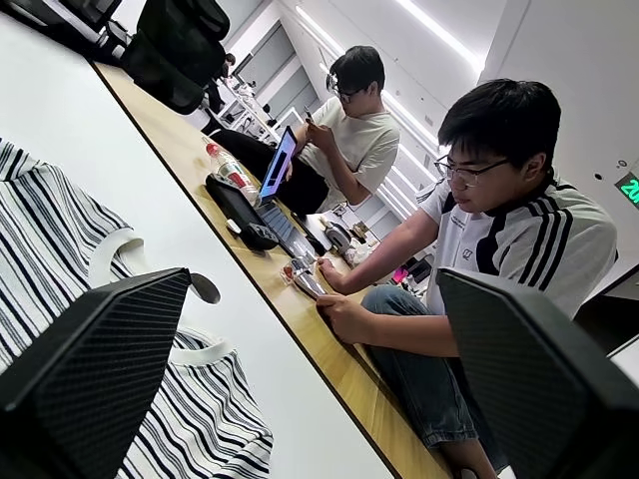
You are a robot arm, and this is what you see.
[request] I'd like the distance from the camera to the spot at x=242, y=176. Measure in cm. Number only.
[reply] 76
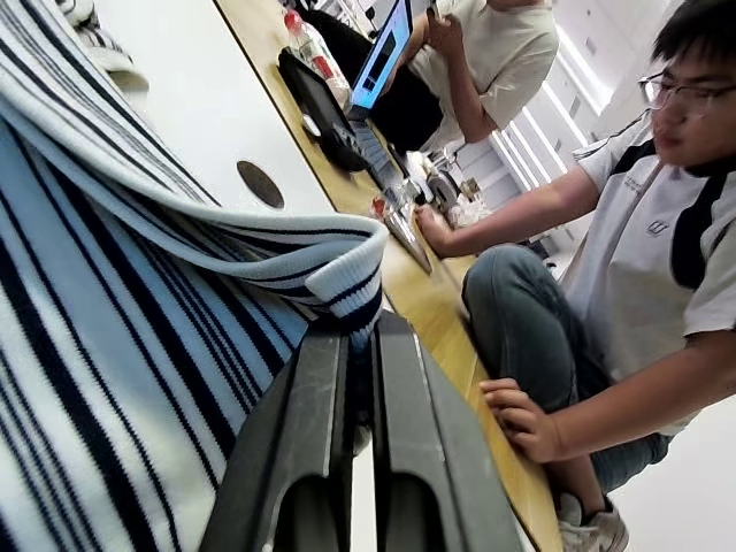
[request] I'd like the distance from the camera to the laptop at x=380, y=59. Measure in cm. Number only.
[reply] 71
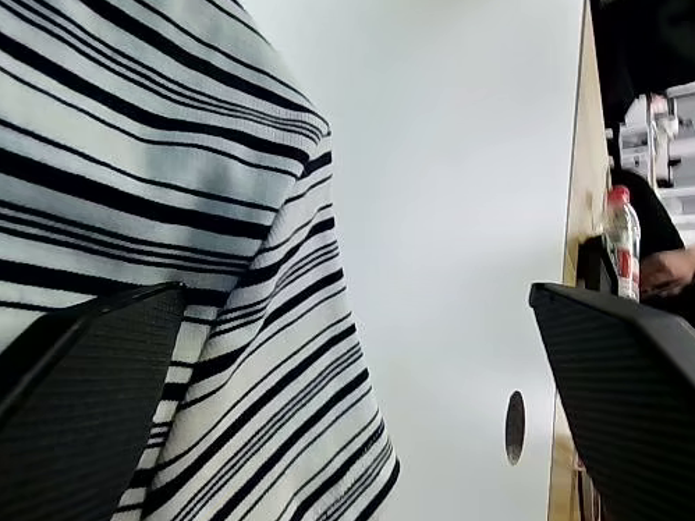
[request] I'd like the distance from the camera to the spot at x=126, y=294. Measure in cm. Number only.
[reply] 8
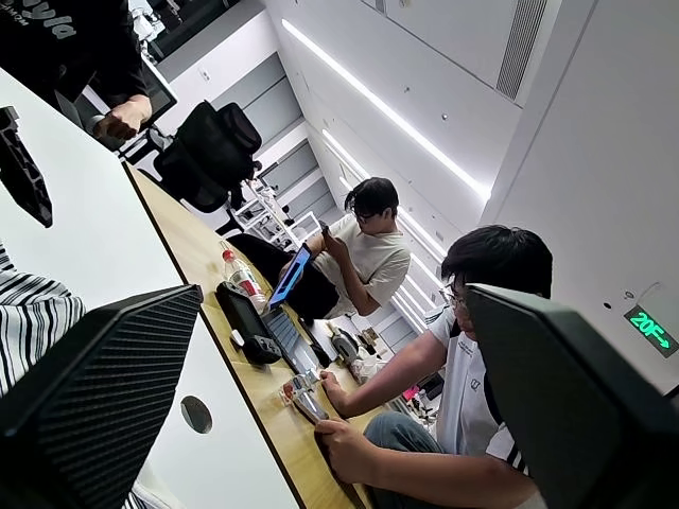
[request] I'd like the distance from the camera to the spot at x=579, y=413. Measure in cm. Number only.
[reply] 6
